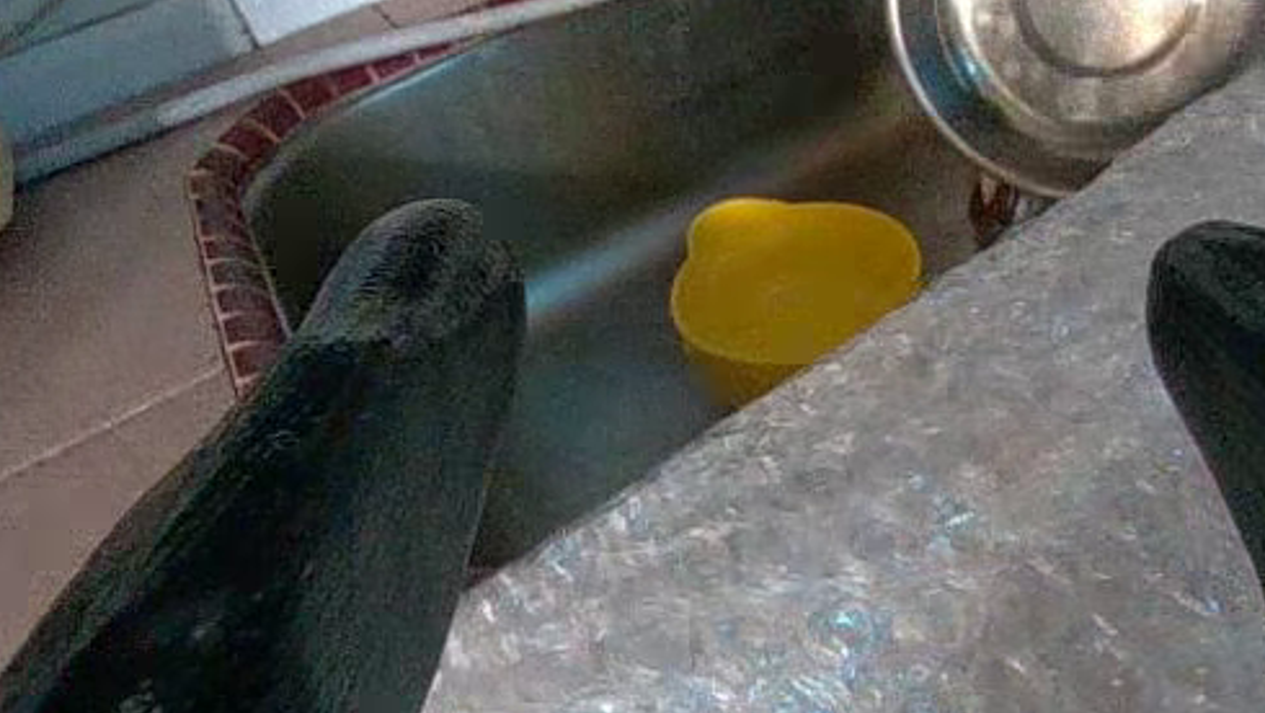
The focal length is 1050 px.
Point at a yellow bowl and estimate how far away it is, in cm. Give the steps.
Position in the image: (780, 280)
Endpoints: (682, 336), (875, 212)
Apparent span = sqrt((875 - 682)^2 + (336 - 212)^2) = 229 px
True span: about 9.9 cm
Depth = focal length * true span / apparent span = 1050 * 9.9 / 229 = 45.4 cm
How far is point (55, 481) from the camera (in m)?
0.255
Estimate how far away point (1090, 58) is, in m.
0.426
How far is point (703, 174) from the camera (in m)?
0.536
